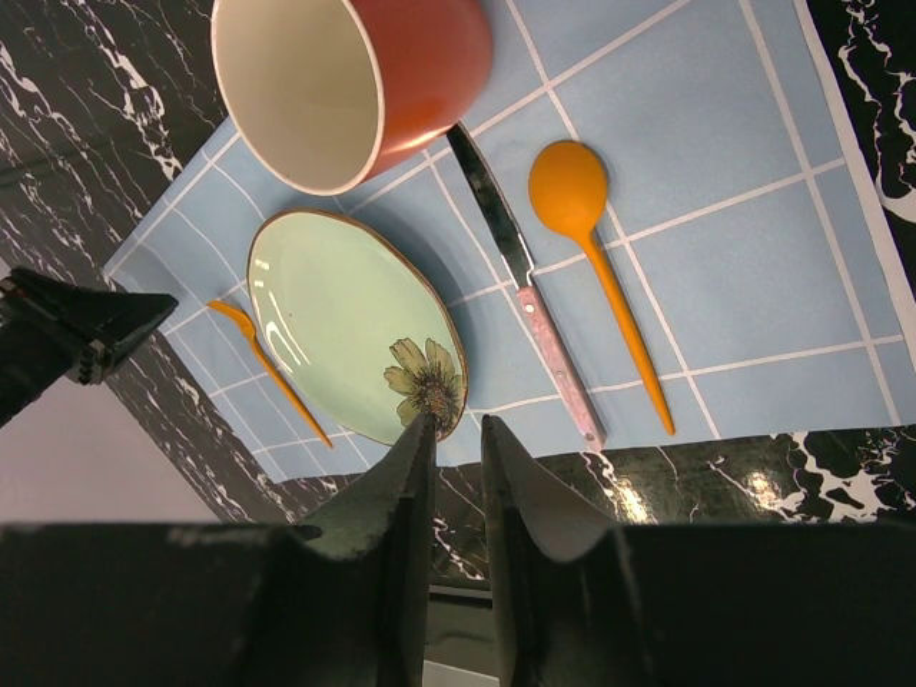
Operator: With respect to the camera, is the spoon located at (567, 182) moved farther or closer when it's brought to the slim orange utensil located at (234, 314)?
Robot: farther
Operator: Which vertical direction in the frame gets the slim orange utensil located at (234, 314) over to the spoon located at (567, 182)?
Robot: up
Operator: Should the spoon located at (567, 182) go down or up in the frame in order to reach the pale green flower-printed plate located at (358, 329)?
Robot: down
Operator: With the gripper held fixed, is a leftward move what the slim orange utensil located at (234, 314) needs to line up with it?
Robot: nope
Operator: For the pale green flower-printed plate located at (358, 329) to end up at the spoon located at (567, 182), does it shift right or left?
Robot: right
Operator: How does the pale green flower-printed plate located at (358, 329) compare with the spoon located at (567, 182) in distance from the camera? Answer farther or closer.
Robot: farther
